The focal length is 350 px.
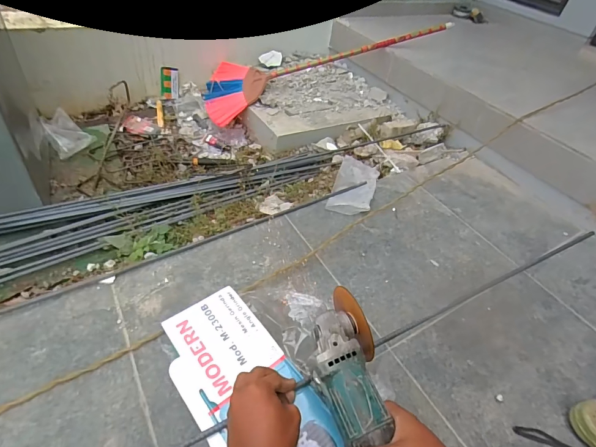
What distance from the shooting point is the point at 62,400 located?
534 millimetres

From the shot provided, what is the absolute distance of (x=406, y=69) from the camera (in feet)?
3.96

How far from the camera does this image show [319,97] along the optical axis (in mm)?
1246

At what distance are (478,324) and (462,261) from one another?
0.509 ft

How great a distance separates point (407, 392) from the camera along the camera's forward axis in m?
0.58

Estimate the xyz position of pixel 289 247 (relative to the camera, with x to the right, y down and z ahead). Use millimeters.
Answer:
(-19, 53, 775)

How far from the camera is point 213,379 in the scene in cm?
46.6

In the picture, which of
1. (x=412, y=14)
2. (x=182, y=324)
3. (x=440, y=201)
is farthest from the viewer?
(x=412, y=14)

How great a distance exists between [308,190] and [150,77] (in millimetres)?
729

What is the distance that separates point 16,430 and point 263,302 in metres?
0.40

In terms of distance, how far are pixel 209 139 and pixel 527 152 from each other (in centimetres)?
93.8

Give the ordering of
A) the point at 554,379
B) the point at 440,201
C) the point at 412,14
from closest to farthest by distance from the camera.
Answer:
1. the point at 554,379
2. the point at 440,201
3. the point at 412,14

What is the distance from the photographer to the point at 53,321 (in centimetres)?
62.4

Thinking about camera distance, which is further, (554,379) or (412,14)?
(412,14)

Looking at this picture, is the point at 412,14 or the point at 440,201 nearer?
the point at 440,201

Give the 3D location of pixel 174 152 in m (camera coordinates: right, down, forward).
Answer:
(-0.380, -0.217, 1.082)

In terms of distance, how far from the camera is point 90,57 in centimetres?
112.1

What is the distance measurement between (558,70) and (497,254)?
0.97 meters

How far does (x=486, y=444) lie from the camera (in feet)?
1.77

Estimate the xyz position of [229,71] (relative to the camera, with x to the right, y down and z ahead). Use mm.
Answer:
(-247, -544, 1269)

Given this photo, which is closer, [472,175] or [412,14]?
[472,175]

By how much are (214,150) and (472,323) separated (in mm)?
863

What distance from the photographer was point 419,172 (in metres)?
1.01
